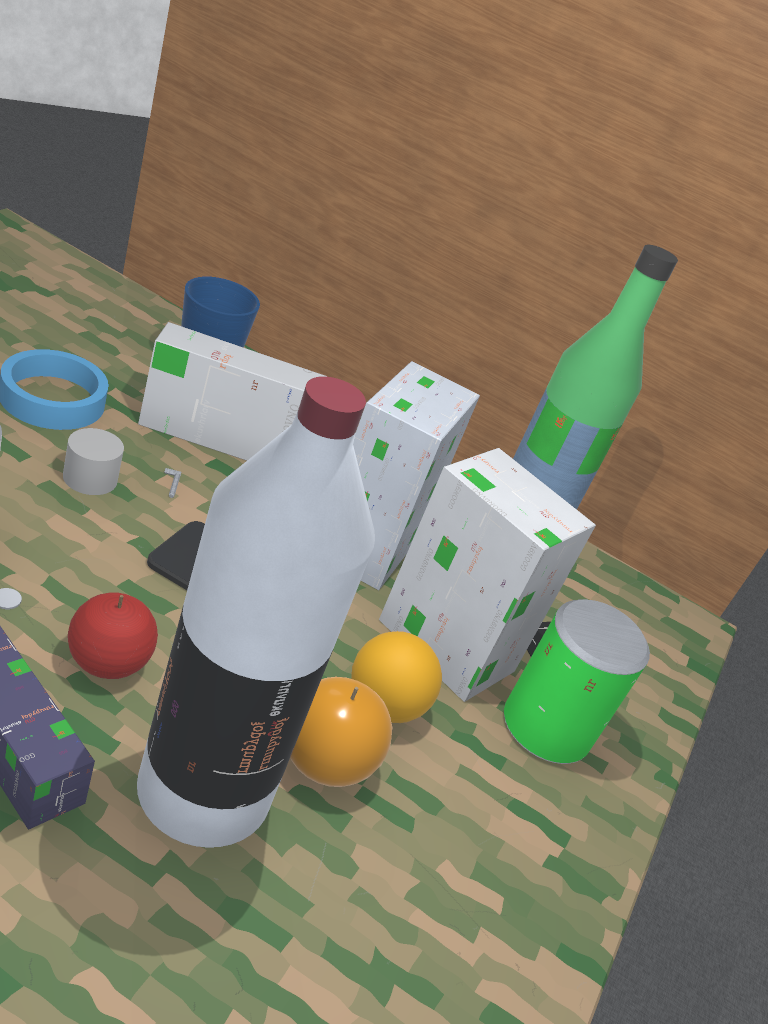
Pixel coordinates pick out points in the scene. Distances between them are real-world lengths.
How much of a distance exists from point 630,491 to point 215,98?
0.726 m

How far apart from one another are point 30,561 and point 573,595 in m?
0.481

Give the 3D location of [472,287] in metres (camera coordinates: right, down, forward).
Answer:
(0.109, -0.275, 1.265)

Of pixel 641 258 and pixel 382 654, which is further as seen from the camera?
pixel 641 258

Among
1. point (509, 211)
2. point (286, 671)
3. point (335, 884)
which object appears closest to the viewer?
point (286, 671)

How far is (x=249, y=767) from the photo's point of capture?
0.596 metres

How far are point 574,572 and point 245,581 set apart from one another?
541 mm

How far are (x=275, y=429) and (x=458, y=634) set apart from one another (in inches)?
10.87

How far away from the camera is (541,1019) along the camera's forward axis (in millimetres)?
619

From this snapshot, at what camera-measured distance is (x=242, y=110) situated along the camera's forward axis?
1.309 metres

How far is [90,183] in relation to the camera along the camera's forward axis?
140.55 inches

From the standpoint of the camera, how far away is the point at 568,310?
4.006 ft

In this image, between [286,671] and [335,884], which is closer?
[286,671]

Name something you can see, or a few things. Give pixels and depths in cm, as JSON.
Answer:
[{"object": "box", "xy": [485, 568], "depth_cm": 75.6}]

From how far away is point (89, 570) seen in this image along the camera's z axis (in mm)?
794

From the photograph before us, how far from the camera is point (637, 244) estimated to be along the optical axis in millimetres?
1152

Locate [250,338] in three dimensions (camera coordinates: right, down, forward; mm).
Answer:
(-188, -245, 1454)

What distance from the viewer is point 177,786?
61.1cm
